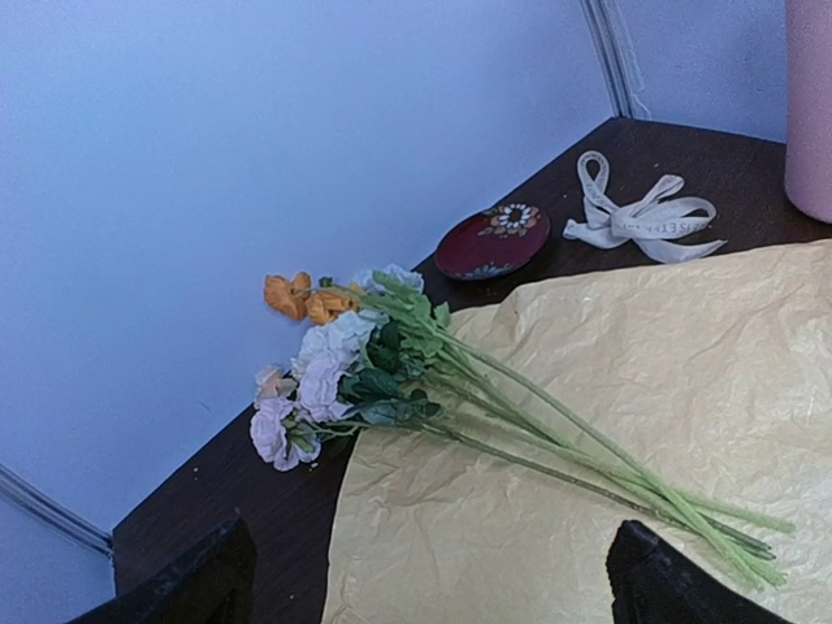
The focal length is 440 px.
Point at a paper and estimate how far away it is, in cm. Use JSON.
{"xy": [697, 363], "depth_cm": 31.7}
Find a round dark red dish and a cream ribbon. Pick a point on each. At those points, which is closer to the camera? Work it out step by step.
Round dark red dish: pixel (495, 241), depth ~ 56.3 cm
Cream ribbon: pixel (648, 221), depth ~ 43.1 cm
Depths: 43.1 < 56.3
Answer: cream ribbon
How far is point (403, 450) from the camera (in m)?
0.396
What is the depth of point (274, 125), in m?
0.461
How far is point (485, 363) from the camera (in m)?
0.388
